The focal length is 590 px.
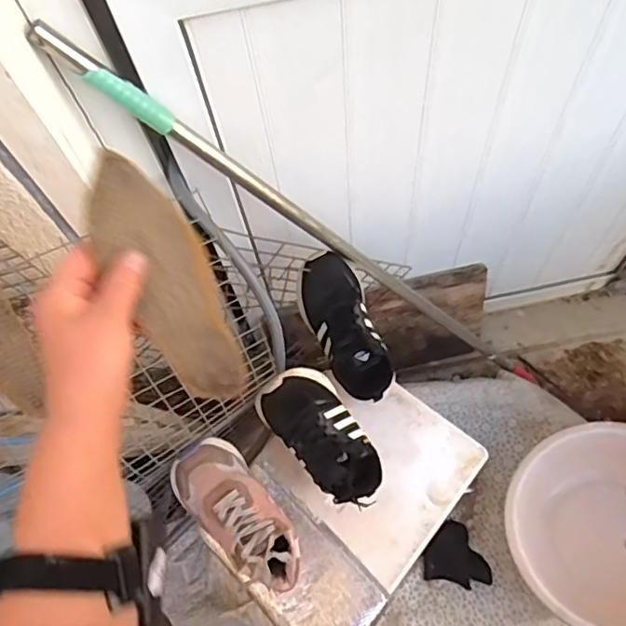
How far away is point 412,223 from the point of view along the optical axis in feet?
3.19

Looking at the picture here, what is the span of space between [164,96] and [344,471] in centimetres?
52.1

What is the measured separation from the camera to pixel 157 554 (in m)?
0.40

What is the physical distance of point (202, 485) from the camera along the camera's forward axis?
73.9 centimetres

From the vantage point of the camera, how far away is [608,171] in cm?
95.5

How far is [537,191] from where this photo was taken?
962 millimetres

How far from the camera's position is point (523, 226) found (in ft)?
3.44

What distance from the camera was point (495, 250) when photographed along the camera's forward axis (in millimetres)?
1104

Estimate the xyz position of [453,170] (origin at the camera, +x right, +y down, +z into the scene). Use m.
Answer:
(0.207, -0.210, 0.864)

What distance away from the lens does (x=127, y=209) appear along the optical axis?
1.290ft

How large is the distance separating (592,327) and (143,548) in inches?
49.15

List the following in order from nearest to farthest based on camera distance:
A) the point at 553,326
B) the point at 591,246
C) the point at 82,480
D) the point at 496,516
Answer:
the point at 82,480 < the point at 496,516 < the point at 591,246 < the point at 553,326

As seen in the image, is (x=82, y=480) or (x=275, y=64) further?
(x=275, y=64)

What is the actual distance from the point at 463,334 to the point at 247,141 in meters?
0.57

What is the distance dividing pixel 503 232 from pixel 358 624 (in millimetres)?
684

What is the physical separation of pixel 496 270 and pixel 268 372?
0.63 meters

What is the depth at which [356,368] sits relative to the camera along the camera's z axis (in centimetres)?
84.6

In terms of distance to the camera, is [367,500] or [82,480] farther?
[367,500]

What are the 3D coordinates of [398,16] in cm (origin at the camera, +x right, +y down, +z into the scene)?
(8.9, -31.0, 61.2)

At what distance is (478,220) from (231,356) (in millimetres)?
675

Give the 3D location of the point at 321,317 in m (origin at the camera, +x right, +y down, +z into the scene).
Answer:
(0.013, 0.006, 0.852)

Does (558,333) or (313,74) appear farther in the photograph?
(558,333)

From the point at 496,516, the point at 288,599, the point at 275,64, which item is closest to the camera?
the point at 275,64
